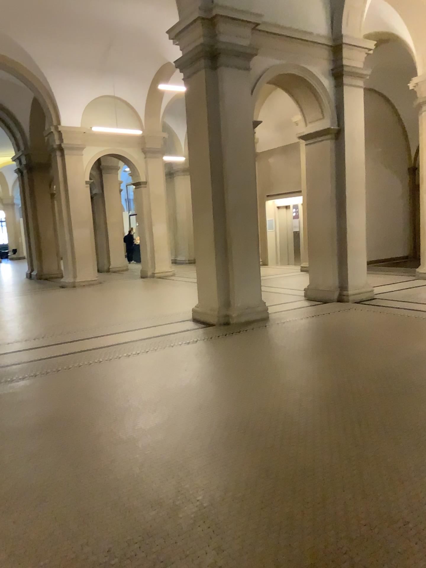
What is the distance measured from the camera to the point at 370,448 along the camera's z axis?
10.3 ft

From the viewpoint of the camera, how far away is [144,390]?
14.8ft

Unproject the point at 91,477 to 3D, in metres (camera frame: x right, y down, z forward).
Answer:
(-0.77, 1.26, 2.99)

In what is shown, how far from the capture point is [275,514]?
2504 mm

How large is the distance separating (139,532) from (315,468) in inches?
45.3

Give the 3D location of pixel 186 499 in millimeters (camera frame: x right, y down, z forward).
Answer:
(-147, 1265, 2691)

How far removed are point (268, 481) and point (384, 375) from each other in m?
2.08

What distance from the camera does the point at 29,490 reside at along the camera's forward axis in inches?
113

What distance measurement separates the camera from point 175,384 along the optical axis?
464 cm

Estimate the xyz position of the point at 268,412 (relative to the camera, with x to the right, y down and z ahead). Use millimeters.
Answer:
(457, 1093, 3814)

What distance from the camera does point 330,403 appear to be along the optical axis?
3.90 meters

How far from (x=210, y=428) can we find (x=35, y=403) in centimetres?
179

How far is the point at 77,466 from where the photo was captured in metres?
3.15

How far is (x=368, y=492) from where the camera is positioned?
2.65 m

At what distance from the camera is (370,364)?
4.74m

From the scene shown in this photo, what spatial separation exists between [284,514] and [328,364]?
252cm
